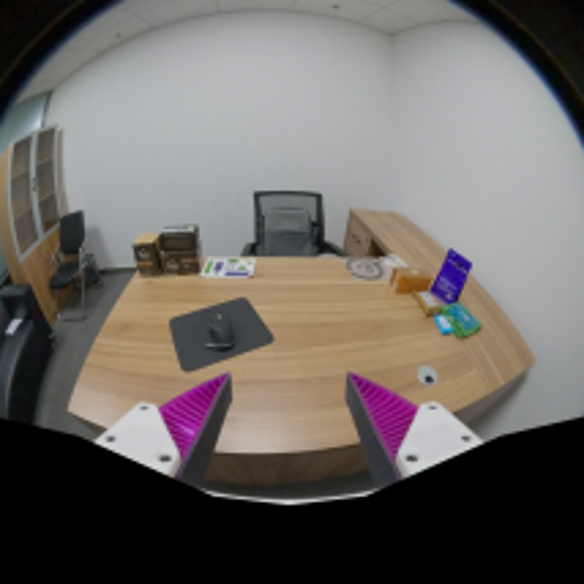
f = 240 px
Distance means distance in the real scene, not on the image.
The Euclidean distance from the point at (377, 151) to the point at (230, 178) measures one hundred twenty-nine centimetres.
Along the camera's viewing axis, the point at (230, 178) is one hundred seventy-six centimetres out.
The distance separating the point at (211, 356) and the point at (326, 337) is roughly thirty-one centimetres.
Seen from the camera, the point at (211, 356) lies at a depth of fifty-six centimetres.
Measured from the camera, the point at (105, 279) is two hundred one centimetres away.
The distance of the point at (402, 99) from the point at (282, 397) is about two hundred twenty-two centimetres.
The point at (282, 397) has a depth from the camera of forty-nine centimetres.
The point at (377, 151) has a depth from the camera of one hundred seventy-two centimetres.
